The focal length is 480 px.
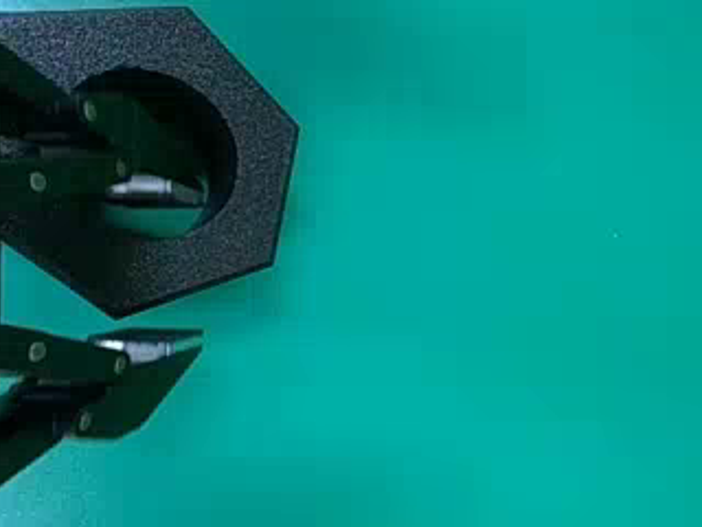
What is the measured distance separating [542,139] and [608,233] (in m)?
0.113

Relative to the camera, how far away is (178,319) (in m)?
0.370

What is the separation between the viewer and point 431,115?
411mm

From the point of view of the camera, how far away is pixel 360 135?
40.0 cm

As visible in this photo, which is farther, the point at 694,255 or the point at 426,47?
the point at 694,255

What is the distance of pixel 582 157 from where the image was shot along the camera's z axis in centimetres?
43.6

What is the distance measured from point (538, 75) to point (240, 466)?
428mm

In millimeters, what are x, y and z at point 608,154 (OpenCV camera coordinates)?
(253, -107, 441)

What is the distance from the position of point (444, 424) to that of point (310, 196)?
225 mm

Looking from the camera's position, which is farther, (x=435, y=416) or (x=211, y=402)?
(x=435, y=416)

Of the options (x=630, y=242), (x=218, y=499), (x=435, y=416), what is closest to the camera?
(x=218, y=499)

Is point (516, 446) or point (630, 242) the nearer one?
point (516, 446)

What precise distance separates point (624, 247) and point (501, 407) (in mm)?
200

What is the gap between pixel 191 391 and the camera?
0.371 meters

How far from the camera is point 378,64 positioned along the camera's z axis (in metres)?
0.405

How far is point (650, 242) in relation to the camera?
0.447 metres

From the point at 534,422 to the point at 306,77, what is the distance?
0.362 m

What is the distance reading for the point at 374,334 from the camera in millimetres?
395

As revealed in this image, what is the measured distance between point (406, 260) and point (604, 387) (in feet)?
0.764

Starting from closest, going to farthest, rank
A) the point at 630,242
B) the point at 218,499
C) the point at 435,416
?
the point at 218,499 < the point at 435,416 < the point at 630,242

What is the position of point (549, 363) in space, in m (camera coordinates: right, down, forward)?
(0.185, 0.093, 0.423)

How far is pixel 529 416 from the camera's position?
417mm

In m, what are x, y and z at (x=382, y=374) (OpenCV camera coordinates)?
(0.027, 0.093, 0.396)
